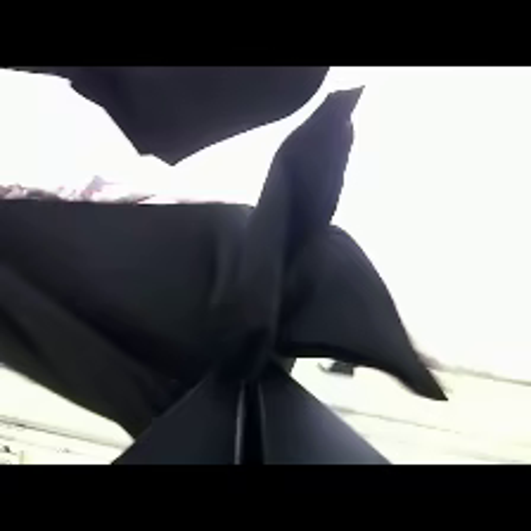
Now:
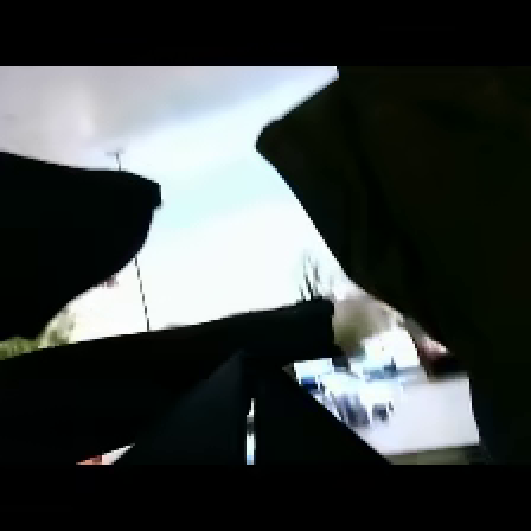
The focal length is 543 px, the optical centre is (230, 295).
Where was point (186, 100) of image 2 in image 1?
out of view
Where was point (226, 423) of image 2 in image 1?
on the gripper
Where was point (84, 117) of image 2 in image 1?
out of view
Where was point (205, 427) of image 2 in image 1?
on the gripper
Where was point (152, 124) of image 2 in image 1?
out of view
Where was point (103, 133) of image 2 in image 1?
out of view
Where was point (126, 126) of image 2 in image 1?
out of view
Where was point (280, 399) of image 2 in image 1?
on the gripper
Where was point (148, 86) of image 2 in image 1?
out of view
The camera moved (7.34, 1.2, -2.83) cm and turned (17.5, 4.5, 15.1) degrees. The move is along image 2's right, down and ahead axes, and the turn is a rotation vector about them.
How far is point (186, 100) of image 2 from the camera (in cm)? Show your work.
Same point in image 1: out of view, so can't triangulate
Estimated depth: about 52.7 cm
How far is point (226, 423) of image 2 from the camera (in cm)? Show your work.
Same point in image 1: it moves with the camera, so can't triangulate
Estimated depth: about 11.8 cm
